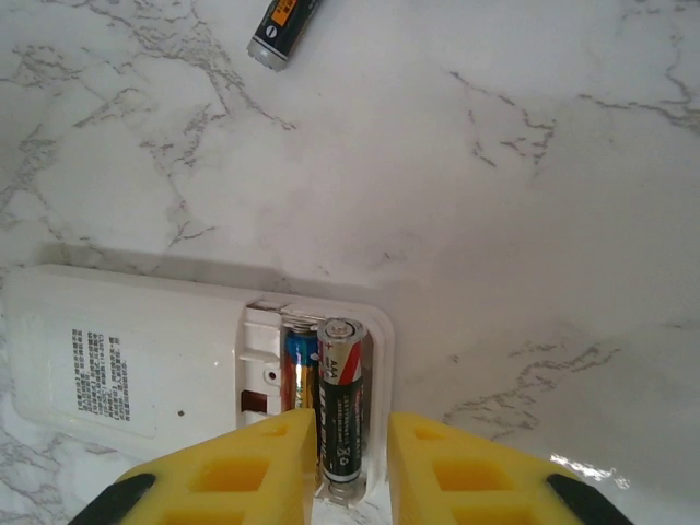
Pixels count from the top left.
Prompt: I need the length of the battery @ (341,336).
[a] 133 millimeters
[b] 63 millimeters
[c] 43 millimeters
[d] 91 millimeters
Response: c

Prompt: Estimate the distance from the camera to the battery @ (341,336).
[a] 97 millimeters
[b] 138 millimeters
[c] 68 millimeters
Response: a

